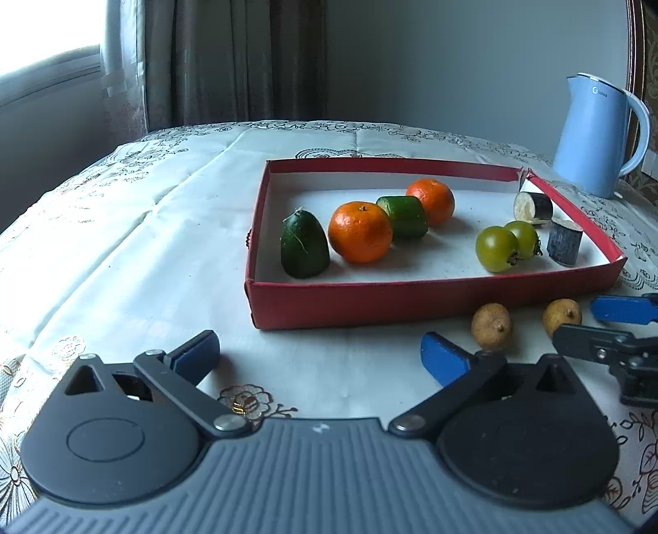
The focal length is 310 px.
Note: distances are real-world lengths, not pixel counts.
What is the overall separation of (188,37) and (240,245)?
0.698 metres

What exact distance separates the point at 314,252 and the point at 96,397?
14.7cm

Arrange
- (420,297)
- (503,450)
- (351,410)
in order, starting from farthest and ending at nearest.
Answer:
(420,297) > (351,410) > (503,450)

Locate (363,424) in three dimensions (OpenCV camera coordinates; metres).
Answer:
(0.009, 0.036, 0.061)

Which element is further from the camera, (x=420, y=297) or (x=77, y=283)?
(x=77, y=283)

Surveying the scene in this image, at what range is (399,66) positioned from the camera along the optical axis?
100.4 cm

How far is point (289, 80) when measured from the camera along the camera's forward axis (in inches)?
41.93

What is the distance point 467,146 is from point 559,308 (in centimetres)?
46.6

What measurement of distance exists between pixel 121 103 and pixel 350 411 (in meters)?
0.850

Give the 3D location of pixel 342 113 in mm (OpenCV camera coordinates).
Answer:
(94, -648, 1229)

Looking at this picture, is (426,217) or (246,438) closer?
(246,438)

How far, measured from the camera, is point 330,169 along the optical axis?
29.7 cm

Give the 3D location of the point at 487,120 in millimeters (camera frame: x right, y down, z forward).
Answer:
(632, -534, 952)

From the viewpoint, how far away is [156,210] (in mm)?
274

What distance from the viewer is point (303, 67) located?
3.540 ft

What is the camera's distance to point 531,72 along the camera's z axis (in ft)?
2.442

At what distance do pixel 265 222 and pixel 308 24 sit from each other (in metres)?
1.220

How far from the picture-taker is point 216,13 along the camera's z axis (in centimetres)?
61.3

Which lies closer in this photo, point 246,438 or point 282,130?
point 246,438

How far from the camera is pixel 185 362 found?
0.103m

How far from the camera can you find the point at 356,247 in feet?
0.633

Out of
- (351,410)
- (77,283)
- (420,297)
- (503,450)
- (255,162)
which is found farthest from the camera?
(255,162)

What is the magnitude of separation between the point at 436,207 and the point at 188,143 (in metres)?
0.436
